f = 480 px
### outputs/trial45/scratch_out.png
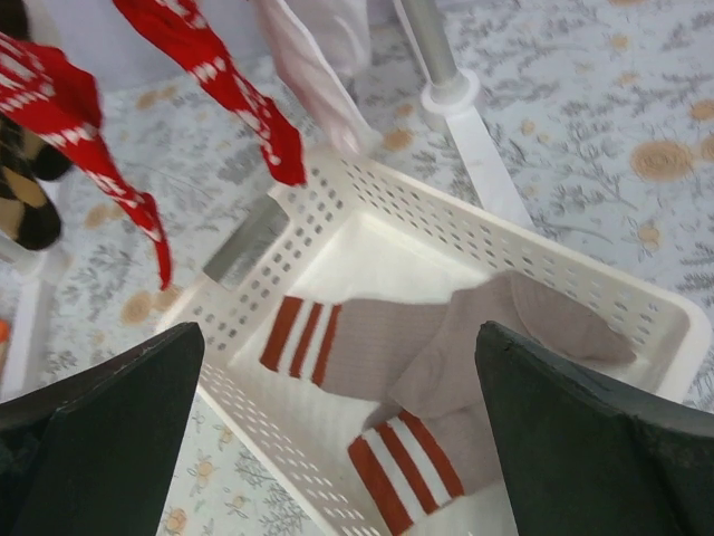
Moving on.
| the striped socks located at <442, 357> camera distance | 34.2 cm. |
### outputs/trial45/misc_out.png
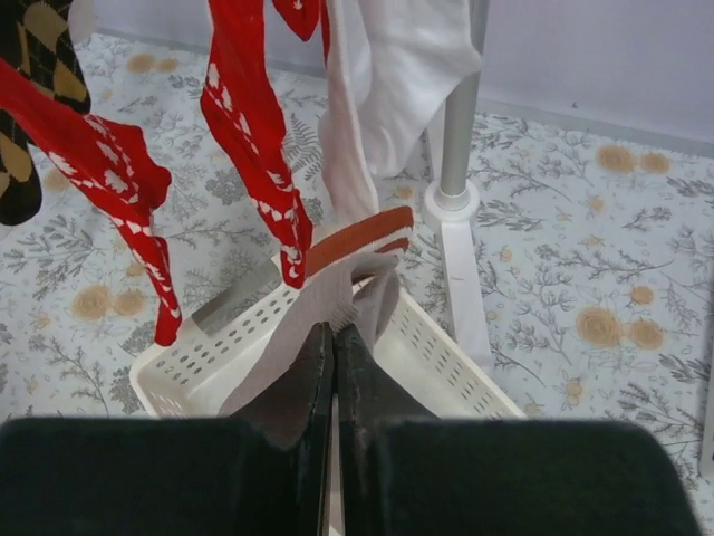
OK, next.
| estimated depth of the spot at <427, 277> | 48.1 cm. |
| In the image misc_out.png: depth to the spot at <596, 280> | 47.1 cm. |
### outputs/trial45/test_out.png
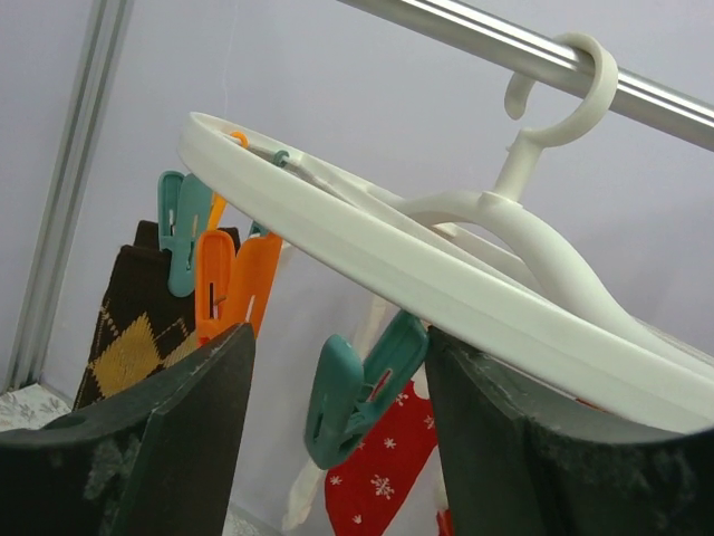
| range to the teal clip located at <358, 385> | 13.8 cm. |
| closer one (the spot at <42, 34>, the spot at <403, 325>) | The spot at <403, 325>. |
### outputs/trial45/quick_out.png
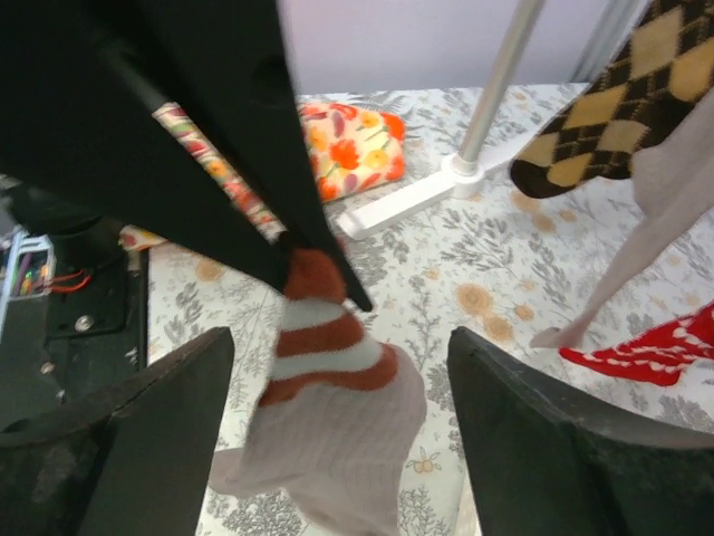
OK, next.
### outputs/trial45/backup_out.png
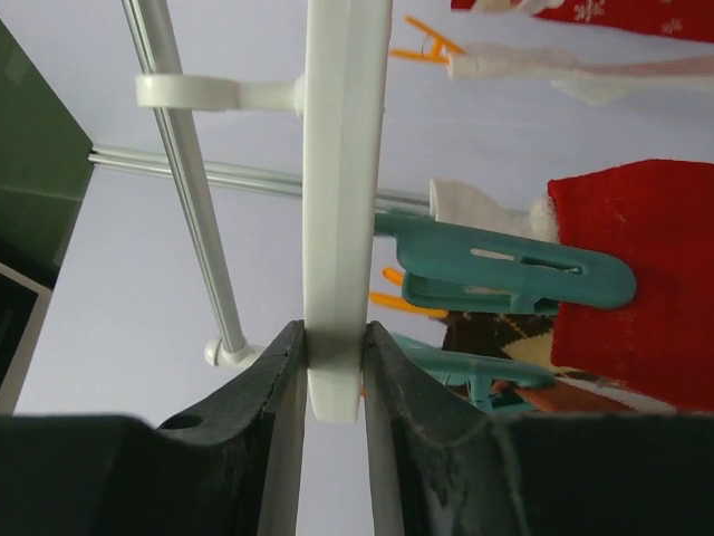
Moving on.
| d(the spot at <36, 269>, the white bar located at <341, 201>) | 244.0 cm. |
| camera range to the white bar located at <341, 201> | 11.6 cm. |
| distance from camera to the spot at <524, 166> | 68.7 cm. |
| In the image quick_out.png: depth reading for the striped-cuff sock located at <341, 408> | 14.3 cm. |
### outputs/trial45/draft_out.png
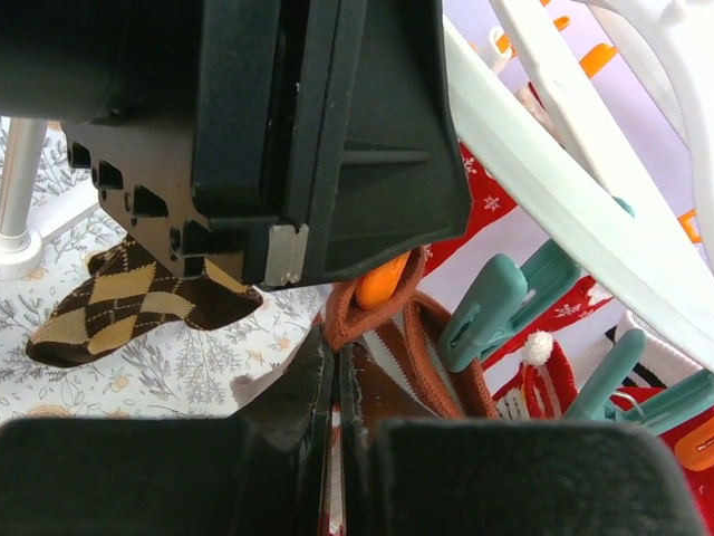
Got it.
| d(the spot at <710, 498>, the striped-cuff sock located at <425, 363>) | 17.3 cm. |
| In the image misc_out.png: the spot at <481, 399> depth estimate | 37.4 cm. |
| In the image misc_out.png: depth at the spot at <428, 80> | 32.0 cm. |
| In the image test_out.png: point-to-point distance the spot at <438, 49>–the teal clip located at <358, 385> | 46.2 cm. |
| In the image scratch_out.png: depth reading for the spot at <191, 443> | 40.1 cm. |
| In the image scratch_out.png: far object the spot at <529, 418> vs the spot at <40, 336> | The spot at <40, 336>. |
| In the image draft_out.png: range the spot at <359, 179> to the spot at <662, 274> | 8.3 cm. |
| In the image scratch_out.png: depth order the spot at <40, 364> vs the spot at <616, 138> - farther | The spot at <40, 364>. |
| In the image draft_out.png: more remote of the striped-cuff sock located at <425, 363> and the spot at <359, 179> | The striped-cuff sock located at <425, 363>. |
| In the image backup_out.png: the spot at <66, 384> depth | 72.7 cm. |
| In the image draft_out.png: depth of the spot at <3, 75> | 5.9 cm. |
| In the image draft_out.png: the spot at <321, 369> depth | 10.2 cm. |
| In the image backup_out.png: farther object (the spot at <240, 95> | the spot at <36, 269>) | The spot at <36, 269>. |
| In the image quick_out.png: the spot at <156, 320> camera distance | 46.3 cm. |
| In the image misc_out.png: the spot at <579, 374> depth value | 43.1 cm. |
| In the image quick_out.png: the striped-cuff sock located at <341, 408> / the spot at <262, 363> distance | 32.3 cm. |
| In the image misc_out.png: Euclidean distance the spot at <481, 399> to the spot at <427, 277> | 14.3 cm. |
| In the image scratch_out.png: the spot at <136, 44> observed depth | 68.0 cm. |
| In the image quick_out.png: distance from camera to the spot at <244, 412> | 42.4 cm. |
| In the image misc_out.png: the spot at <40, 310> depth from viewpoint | 48.1 cm. |
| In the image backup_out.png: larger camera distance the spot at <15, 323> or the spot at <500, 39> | The spot at <15, 323>. |
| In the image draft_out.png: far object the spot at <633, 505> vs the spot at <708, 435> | The spot at <708, 435>. |
